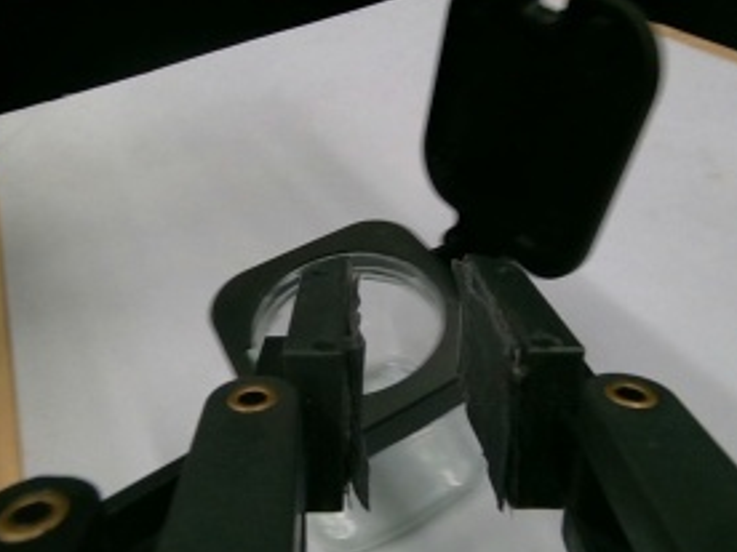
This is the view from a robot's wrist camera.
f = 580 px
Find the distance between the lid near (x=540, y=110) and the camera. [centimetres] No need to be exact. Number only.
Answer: 15
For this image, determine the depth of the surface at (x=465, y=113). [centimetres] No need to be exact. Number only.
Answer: 17
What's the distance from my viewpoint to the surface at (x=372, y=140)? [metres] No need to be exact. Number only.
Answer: 0.39
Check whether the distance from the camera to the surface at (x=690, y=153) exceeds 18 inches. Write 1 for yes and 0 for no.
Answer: 0
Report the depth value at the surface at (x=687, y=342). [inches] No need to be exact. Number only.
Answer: 10
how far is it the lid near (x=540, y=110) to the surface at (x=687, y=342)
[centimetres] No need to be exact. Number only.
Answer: 15
